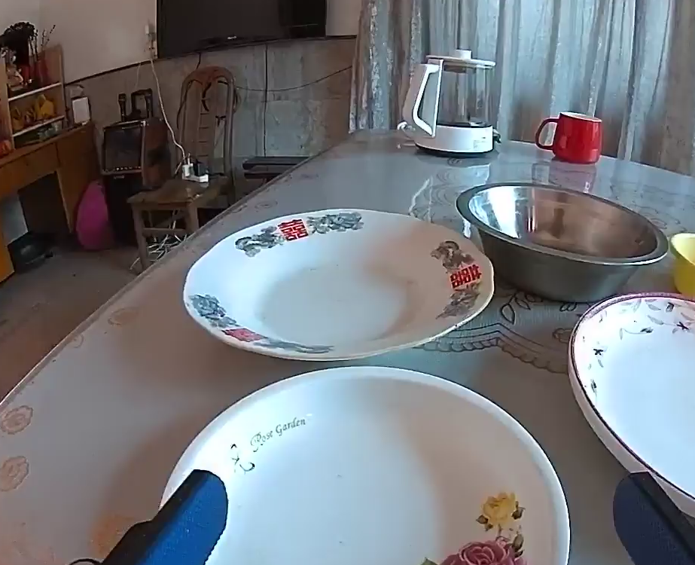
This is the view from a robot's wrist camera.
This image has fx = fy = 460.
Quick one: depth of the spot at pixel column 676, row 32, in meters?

The spot at pixel column 676, row 32 sits about 1.336 m away.

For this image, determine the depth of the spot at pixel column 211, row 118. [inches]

About 87.8 in from the camera.

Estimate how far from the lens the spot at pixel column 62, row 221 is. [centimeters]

It's 254.8 cm away.

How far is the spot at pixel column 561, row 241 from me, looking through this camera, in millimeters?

Close to 379 mm.

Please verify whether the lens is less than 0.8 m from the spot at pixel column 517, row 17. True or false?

false

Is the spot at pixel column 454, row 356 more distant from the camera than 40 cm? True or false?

false

